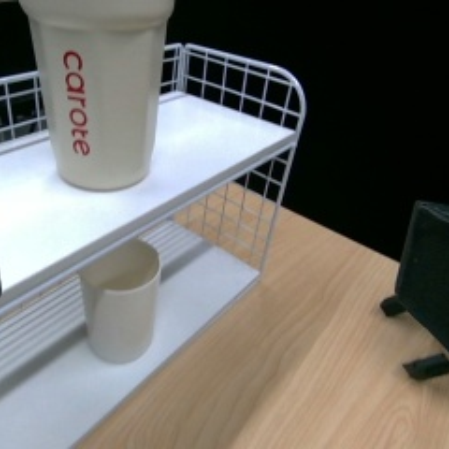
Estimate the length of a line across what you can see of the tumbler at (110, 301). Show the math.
True span ≈ 6.1 cm
Endpoints: (85, 301), (156, 301)
Span in pixels = 156 - 85 = 71 px
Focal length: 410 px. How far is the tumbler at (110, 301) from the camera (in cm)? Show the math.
Distance = focal length × true span / span in pixels = 410 × 6.1 / 71 = 35.2 cm
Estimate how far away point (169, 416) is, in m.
0.365
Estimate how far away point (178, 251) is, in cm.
52.4
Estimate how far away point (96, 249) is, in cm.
23.9
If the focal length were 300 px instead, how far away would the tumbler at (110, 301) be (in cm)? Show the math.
Distance = focal length × true span / span in pixels = 300 × 6.1 / 71 = 25.8 cm
